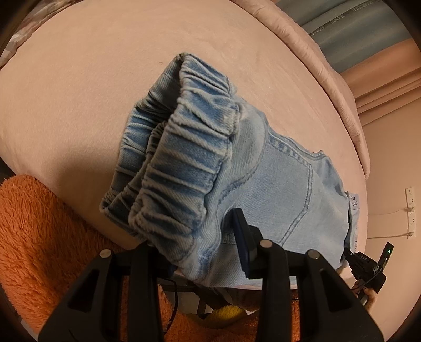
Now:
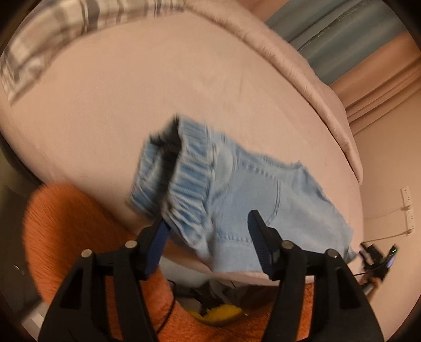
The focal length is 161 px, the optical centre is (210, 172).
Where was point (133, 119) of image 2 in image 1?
[117, 83]
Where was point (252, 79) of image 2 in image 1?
[269, 53]
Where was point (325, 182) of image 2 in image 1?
[341, 175]
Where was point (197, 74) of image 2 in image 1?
[207, 37]
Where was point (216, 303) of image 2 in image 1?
[216, 298]
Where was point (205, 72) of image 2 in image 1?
[216, 37]
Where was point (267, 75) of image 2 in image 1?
[283, 53]
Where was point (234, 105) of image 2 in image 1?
[252, 76]
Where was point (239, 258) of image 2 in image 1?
hidden
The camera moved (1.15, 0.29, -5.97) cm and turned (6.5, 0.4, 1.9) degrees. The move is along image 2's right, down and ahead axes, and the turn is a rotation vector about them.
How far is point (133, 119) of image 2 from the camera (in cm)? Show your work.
Same point in image 1: (117, 83)
Lens distortion: too large to triangulate
Depth ≈ 17.0 cm
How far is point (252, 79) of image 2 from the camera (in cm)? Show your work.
Same point in image 1: (269, 53)
Lens distortion: too large to triangulate
Depth ≈ 36.5 cm
